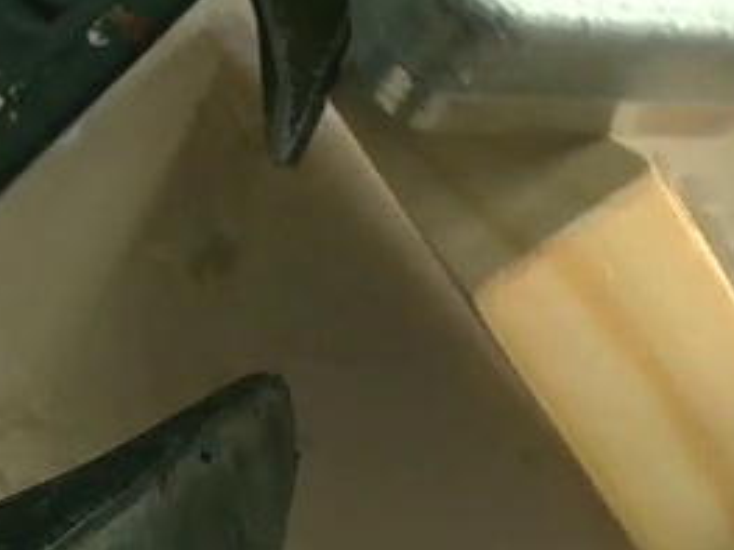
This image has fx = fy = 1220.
Find the distance between the point at (322,434) and the camera. Answer in a sentence.
=> The distance from the camera to the point at (322,434) is 49.5 cm.
What is the depth value of the point at (23,375)? Answer in a sentence.
=> The point at (23,375) lies at roughly 42.4 cm from the camera.
Not the pixel distance, the real one: how far is the point at (322,434) from the point at (23,375)? Answer in a sentence.
=> The straight-line distance between the point at (322,434) and the point at (23,375) is 12.0 cm.
What is the distance between the point at (626,191) and the point at (68,258), measured point to point? Answer in a sentence.
=> The point at (626,191) and the point at (68,258) are 36.3 cm apart.
